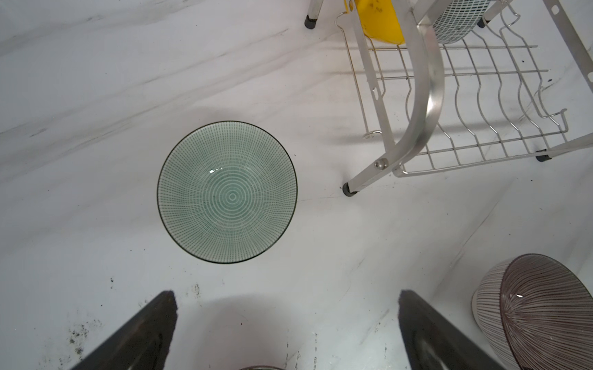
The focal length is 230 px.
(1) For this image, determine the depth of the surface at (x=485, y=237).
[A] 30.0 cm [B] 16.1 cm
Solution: [A] 30.0 cm
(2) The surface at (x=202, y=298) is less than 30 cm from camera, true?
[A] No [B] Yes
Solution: [B] Yes
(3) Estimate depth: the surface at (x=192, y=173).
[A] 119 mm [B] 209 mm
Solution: [B] 209 mm
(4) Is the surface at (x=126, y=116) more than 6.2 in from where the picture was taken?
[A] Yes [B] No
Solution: [A] Yes
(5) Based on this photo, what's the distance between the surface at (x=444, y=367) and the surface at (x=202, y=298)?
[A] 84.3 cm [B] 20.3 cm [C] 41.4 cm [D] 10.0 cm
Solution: [B] 20.3 cm
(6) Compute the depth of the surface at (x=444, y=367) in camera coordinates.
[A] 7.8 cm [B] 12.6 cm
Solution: [A] 7.8 cm
